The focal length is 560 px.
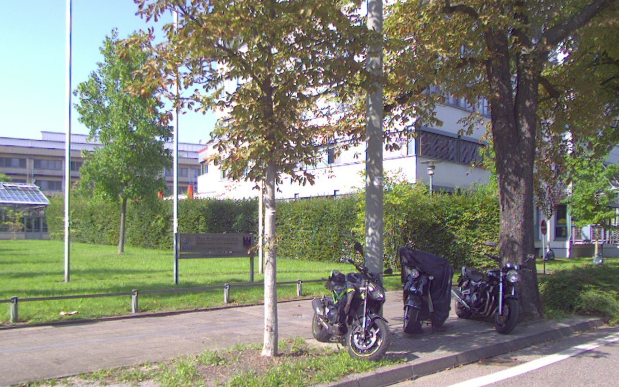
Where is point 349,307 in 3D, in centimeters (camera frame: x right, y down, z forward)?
(49, 139, 707)

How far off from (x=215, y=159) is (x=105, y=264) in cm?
1616

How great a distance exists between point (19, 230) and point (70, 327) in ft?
187

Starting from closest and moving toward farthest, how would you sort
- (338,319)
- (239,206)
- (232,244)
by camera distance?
(338,319)
(232,244)
(239,206)

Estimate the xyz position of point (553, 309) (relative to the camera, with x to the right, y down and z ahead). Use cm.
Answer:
(466, 217, 1111)

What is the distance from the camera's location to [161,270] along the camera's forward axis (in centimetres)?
1845

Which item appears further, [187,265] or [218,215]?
[218,215]

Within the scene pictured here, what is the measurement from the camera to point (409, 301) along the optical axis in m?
8.71

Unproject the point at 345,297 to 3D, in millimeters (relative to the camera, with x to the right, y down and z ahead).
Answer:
(450, 1286, 7137)

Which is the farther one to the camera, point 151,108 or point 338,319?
point 338,319

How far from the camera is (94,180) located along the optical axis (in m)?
25.6

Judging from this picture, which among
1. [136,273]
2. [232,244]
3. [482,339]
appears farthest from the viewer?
[136,273]

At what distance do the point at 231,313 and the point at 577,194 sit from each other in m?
24.8

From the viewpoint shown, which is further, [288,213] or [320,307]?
[288,213]

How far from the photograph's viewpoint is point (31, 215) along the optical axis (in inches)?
2209

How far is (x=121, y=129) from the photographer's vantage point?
24.8 meters

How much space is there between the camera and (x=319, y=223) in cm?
2666

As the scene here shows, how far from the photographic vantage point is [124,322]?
8.79m

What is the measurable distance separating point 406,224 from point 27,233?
4875cm

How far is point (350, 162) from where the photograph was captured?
3327 cm

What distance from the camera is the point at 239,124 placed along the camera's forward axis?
6535mm

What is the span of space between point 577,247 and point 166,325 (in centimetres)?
3853

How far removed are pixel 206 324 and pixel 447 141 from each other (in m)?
25.9
